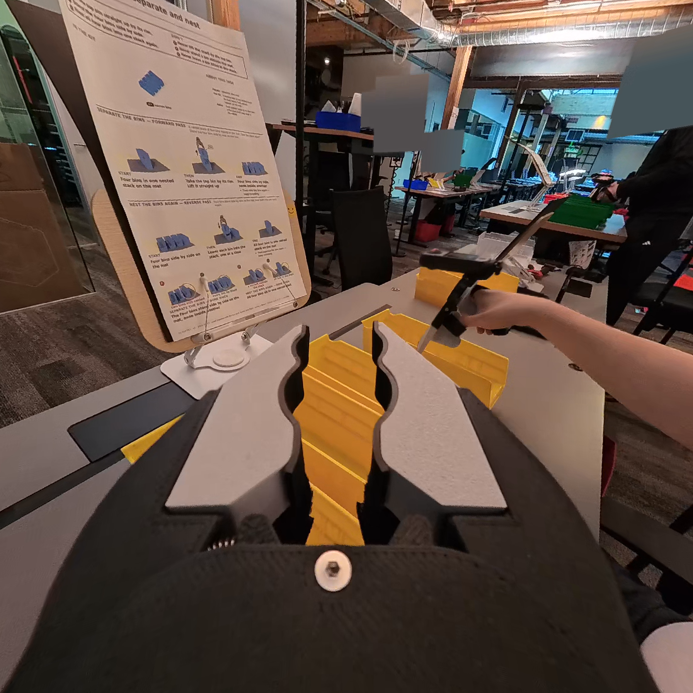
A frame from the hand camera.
Query: What is the depth value of the grey table @ (554, 425)?
Result: 0.603 m
Query: From the camera's point of view, which is nearer: the surface at (21, 490) or the surface at (349, 176)?
Result: The surface at (21, 490)
Query: How far is the grey table @ (554, 425) to the surface at (1, 515)?
Result: 0.846 m
